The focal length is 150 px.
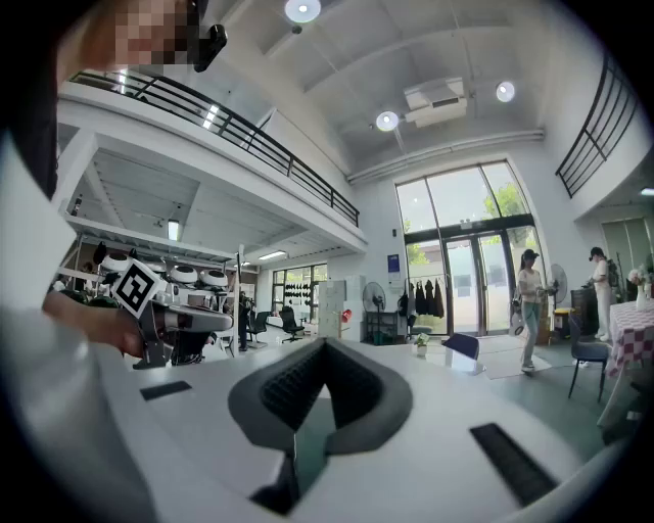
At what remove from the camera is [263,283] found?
5981 millimetres

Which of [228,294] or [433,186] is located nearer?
[228,294]

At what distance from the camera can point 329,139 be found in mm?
3706

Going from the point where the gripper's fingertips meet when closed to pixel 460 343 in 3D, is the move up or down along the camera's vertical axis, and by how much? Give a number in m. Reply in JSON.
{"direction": "down", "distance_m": 0.561}

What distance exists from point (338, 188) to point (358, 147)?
174.9 cm

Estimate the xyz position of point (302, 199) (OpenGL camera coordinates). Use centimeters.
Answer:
(-43.7, 103.0, -235.9)

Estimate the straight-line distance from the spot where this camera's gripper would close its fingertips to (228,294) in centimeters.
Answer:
174.8

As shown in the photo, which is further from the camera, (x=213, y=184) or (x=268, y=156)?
(x=268, y=156)

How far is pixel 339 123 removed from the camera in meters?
3.49

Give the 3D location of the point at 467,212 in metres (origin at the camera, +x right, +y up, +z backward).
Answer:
(3.543, 1.304, -3.089)

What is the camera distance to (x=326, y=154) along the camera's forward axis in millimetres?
3884

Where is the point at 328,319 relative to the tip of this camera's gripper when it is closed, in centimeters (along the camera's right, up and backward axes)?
(-3.7, -151.6, -406.8)

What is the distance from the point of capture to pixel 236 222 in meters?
2.92

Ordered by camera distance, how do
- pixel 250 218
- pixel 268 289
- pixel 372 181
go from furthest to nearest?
pixel 268 289, pixel 372 181, pixel 250 218

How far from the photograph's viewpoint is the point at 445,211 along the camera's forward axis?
11.318 ft

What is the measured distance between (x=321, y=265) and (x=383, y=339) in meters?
3.16

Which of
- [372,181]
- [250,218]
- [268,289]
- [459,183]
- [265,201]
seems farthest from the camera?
[268,289]

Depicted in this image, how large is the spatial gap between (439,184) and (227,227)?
18.799 feet

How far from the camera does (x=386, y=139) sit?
3900 mm

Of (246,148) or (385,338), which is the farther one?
(385,338)

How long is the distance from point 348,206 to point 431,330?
4.04m

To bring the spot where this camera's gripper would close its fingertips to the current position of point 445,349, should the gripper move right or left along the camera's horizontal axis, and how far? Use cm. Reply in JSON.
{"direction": "right", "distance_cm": 86.3}

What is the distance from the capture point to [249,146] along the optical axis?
2059mm

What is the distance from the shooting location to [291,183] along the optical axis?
2.14m

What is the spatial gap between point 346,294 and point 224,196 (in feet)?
11.54

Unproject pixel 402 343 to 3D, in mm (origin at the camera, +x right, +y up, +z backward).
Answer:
(1691, -1890, -3191)

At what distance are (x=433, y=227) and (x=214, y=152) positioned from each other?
4.69 m
